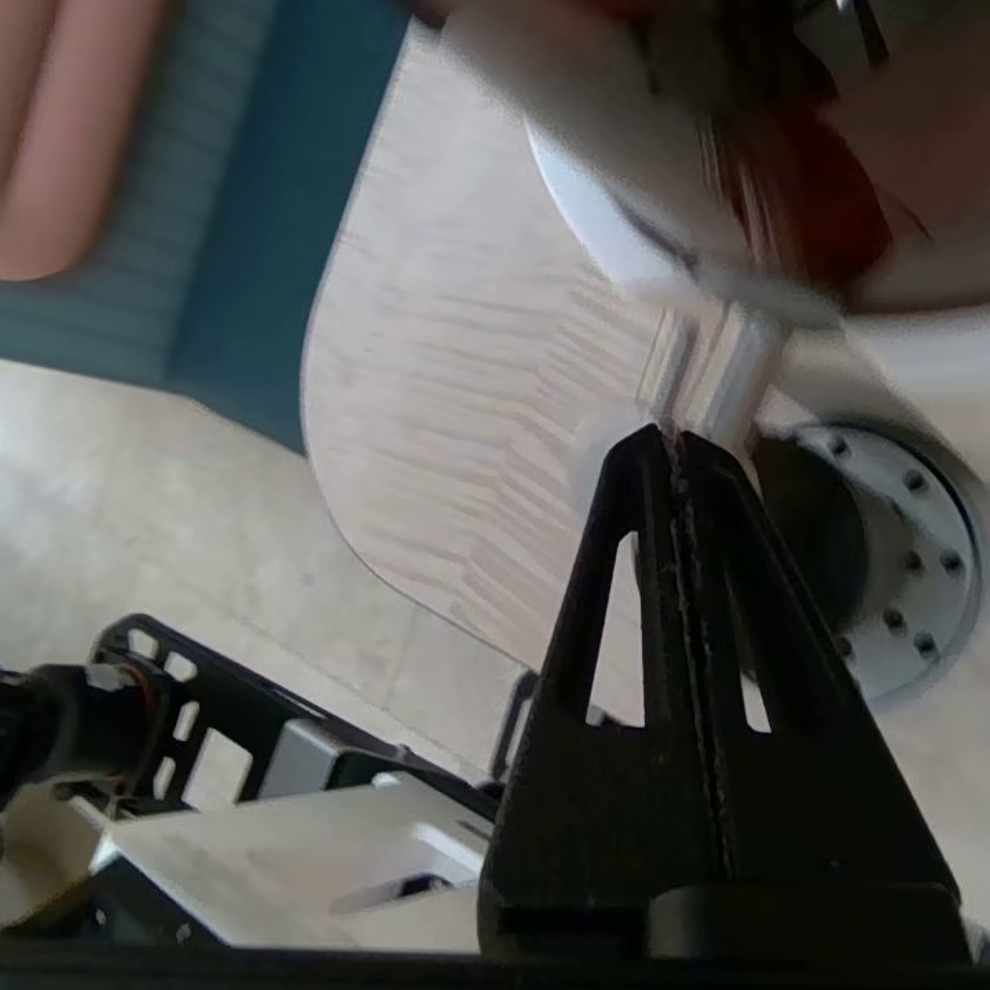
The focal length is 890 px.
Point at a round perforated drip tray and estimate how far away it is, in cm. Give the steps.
Pixel: (866, 506)
Endpoints: (824, 424), (948, 664)
Span in pixels = √((948 - 824)² + (664 - 424)²) = 270 px
True span ≈ 10.6 cm
Distance = focal length × true span / span in pixels = 890 × 10.6 / 270 = 34.9 cm
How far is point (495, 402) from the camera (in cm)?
51.7
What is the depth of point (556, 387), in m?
0.496
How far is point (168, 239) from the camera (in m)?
1.152
